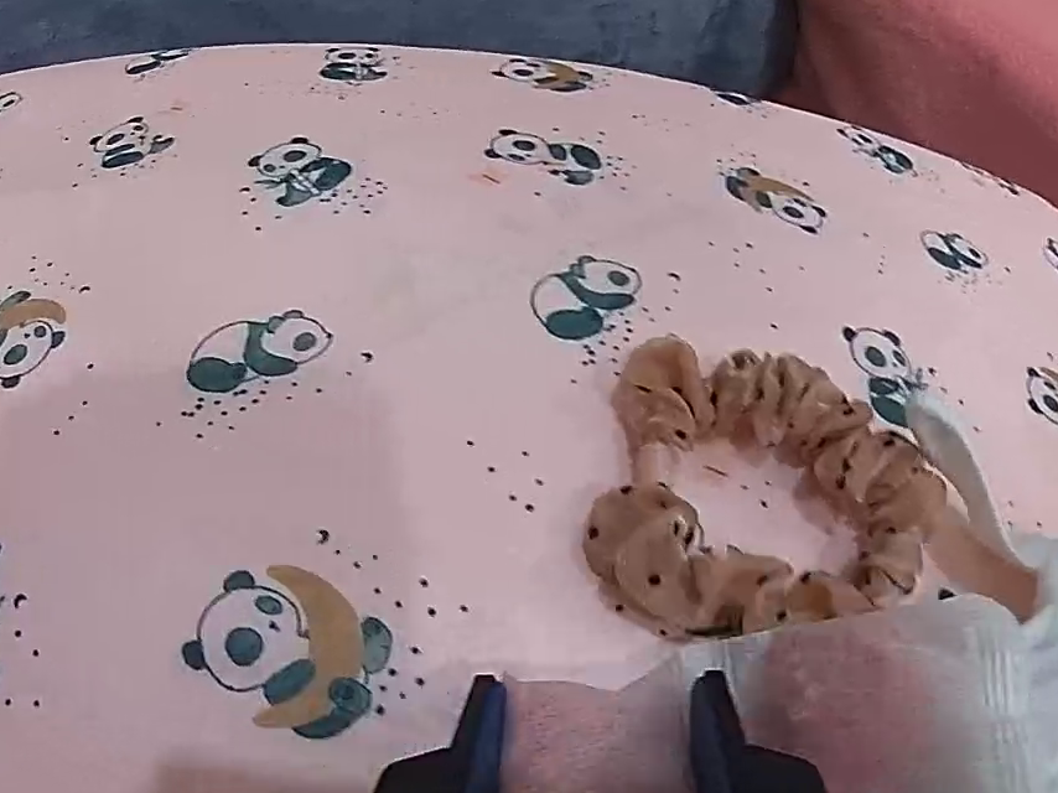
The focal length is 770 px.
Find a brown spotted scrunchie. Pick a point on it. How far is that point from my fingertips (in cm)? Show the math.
Where the fingertips would meet: at (602, 704), depth ≈ 13.1 cm
Brown spotted scrunchie: at (782, 405), depth ≈ 15.9 cm
Forward = object depth − fingertip depth = 15.9 − 13.1 = 2.8 cm
Right of the fingertips ≈ 3.8 cm
Down from the fingertips ≈ -5.6 cm
Total distance = √(forward² + right² + down²) = √(2.8² + 3.8² + (-5.6)²) = 7.3 cm
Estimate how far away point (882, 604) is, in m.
0.14
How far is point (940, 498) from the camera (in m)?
0.15
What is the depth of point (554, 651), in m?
0.13
